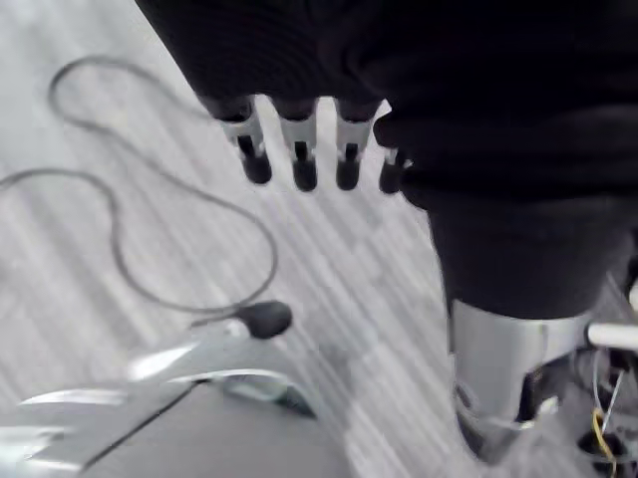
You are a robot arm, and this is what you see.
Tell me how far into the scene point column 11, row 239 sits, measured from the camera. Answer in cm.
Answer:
49.0 centimetres
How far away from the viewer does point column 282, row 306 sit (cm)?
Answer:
61.7 centimetres
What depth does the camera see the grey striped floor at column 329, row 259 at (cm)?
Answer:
65.9 centimetres
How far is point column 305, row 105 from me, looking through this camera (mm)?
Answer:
104 millimetres
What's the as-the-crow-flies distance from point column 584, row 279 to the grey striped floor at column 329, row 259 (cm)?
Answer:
57.4 centimetres
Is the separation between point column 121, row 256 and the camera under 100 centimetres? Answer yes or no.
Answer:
yes
